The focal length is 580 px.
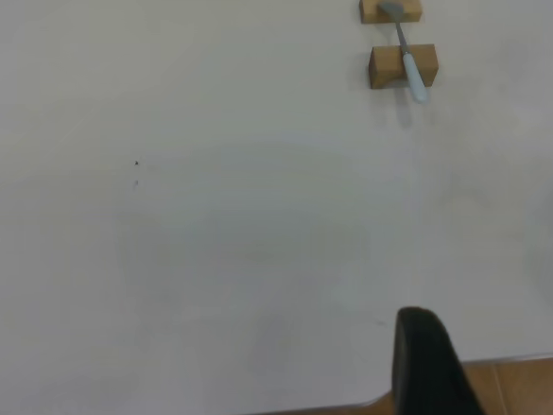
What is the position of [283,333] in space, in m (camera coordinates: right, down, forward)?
(0.006, 0.105, 0.479)

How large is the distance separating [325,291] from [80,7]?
416 mm

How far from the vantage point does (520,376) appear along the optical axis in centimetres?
144.4

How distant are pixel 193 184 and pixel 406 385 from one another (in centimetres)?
46.4

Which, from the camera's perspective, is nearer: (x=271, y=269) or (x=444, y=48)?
(x=271, y=269)

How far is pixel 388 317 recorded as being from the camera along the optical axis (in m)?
0.484

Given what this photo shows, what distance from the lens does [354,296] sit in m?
0.493

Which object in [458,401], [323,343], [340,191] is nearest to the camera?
[458,401]

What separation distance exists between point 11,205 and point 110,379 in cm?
19.0

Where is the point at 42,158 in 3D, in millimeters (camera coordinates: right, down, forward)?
(-222, -47, 559)

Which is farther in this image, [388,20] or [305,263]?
[388,20]

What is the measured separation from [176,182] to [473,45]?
34.3 centimetres

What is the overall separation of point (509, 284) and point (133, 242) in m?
0.329

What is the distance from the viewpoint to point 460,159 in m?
0.553

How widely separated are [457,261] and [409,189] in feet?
0.263

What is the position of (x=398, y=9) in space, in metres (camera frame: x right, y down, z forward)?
(0.129, -0.210, 0.620)

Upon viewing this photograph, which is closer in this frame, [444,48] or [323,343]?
[323,343]

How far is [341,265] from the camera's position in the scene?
1.659ft

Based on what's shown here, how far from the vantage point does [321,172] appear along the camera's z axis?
548 millimetres

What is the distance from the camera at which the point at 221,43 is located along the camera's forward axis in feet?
2.039

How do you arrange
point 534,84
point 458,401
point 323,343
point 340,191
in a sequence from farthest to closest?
point 534,84 → point 340,191 → point 323,343 → point 458,401

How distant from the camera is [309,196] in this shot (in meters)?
0.537

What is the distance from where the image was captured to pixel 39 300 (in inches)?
19.51
